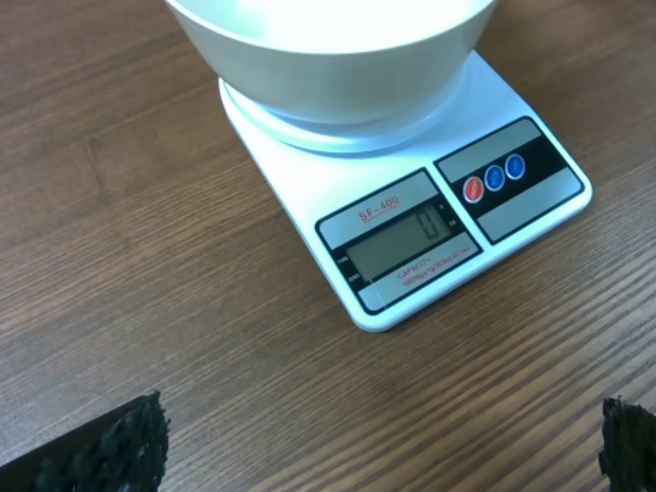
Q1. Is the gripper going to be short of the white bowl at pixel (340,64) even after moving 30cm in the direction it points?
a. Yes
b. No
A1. b

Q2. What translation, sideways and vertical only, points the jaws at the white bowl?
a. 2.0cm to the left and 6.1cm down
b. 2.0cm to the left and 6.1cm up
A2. b

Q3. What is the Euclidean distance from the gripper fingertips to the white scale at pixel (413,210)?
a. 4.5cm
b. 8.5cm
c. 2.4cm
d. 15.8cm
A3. d

